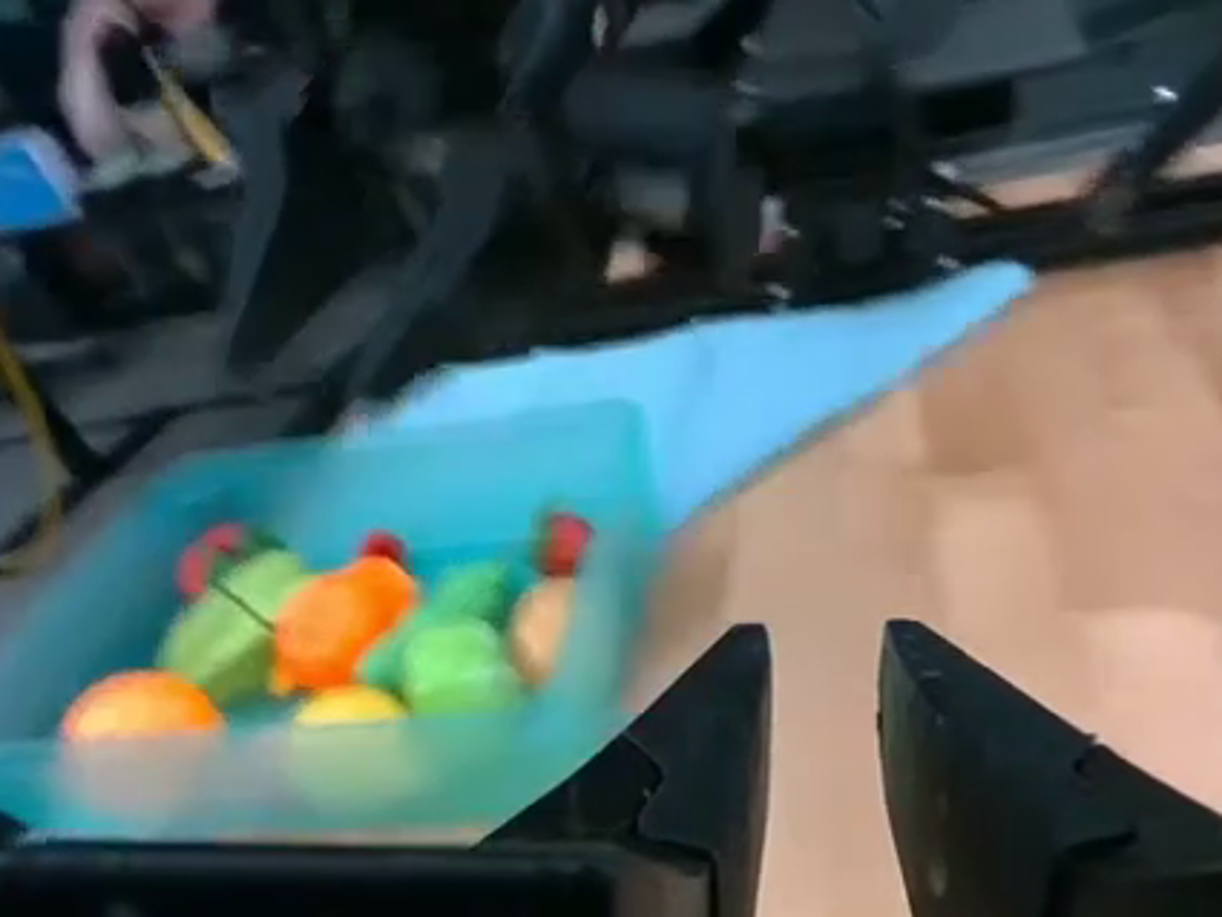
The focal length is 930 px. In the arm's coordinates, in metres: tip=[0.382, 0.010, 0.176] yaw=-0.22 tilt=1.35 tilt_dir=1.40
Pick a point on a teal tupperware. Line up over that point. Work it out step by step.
Teal tupperware: at (458, 484)
Spot straight below the gripper: below the image
Error right in the image ≈ -0.185 m
Error up in the image ≈ 0.313 m
Image right, in the arm's axes = (cos(yaw), sin(yaw)) = (cos(-0.22), sin(-0.22)) = (0.976, -0.218)
Image up, in the arm's axes = (-sin(yaw), cos(yaw)) = (0.218, 0.976)
Move = error right · image right + error up · image up = -0.185 · (0.976, -0.218) + 0.313 · (0.218, 0.976) = (-0.112, 0.346) m
New position = tip + move = (0.382, 0.010) + (-0.112, 0.346) = (0.270, 0.356) m
Length of the move = √((-0.112)² + 0.346²) = 0.364 m
Lined up already (within 0.02 m)? 0.364 ≥ 0.02, so no
